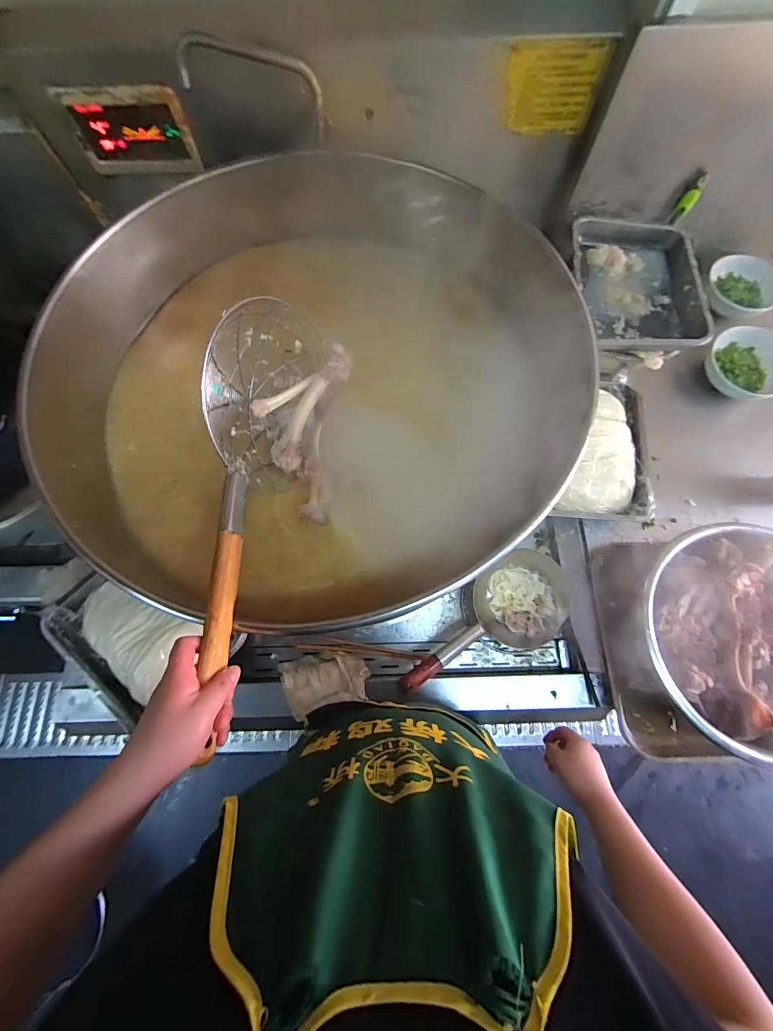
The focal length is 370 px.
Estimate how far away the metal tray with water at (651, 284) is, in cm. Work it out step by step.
Opposite edges: (577, 282), (703, 283)
Physical size: about 27.5 cm
Apparent size = sqrt((703 - 577)^2 + (283 - 282)^2) = 126 px
Depth = focal length * physical size / apparent size = 370 * 27.5 / 126 = 80.8 cm
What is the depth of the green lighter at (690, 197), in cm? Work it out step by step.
Opposite edges: (704, 170), (672, 225)
Physical size: about 14.3 cm
Apparent size = sqrt((704 - 672)^2 + (225 - 170)^2) = 64 px
Depth = focal length * physical size / apparent size = 370 * 14.3 / 64 = 82.7 cm
